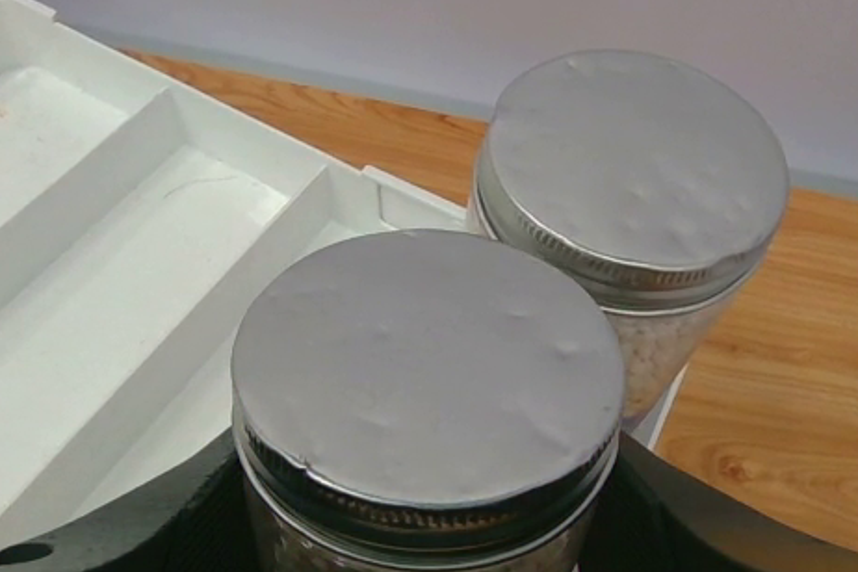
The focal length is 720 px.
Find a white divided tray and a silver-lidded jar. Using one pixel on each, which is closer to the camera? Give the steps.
White divided tray: at (71, 225), depth ~ 28.5 cm
Silver-lidded jar: at (628, 169), depth ~ 12.8 cm
Compare the depths: 12.8 < 28.5
Answer: silver-lidded jar
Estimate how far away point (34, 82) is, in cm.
33.6
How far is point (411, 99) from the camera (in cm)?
37.2
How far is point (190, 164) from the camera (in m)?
0.315
